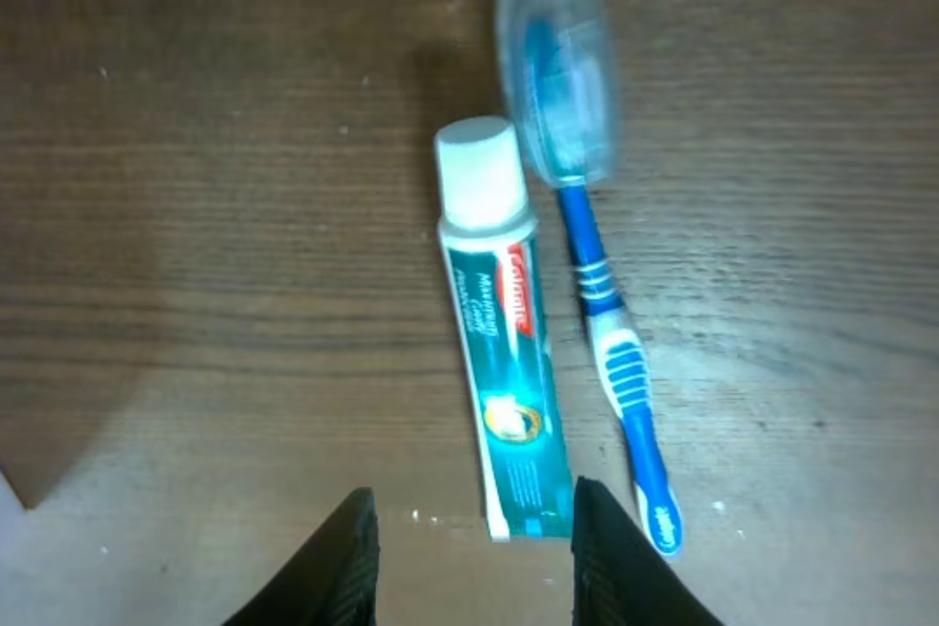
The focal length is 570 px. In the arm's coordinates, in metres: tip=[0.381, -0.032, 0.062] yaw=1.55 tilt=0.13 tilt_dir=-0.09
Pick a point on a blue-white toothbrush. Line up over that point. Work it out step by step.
Blue-white toothbrush: at (553, 42)
Spot straight below the gripper: (456, 342)
Error right in the image ≈ 0.017 m
Error up in the image ≈ 0.067 m
Image right, in the arm's axes = (cos(yaw), sin(yaw)) = (cos(1.55), sin(1.55)) = (0.021, 1.000)
Image up, in the arm's axes = (-sin(yaw), cos(yaw)) = (-1.000, 0.021)
Move = error right × image right + error up × image up = 0.017 × (0.021, 1.000) + 0.067 × (-1.000, 0.021) = (-0.067, 0.018) m
Goal = tip + move = (0.381, -0.032) + (-0.067, 0.018) = (0.314, -0.014) m
Distance to move = √((-0.067)² + 0.018²) = 0.069 m
Lined up before moving (within 0.02 m)? 0.069 ≥ 0.02, so no
